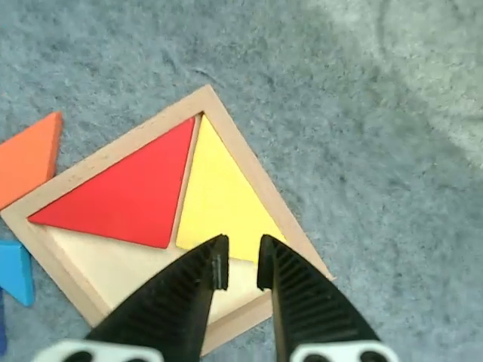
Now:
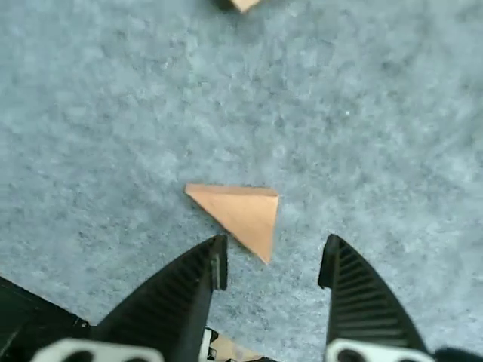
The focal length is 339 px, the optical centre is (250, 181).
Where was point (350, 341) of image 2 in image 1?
on the gripper
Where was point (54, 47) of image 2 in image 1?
out of view
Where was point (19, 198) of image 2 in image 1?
out of view
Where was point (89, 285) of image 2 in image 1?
out of view
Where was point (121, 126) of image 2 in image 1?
out of view
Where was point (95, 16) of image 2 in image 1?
out of view
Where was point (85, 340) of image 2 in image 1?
on the gripper
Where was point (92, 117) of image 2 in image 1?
out of view
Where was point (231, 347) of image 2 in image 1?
out of view
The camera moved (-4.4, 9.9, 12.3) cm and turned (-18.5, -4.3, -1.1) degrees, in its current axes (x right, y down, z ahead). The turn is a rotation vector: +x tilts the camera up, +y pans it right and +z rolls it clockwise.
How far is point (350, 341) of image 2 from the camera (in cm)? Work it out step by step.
In image 1: it moves with the camera, so can't triangulate
Estimated depth ≈ 7.7 cm
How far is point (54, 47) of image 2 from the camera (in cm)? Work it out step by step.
In image 1: out of view, so can't triangulate
Estimated depth ≈ 11.3 cm
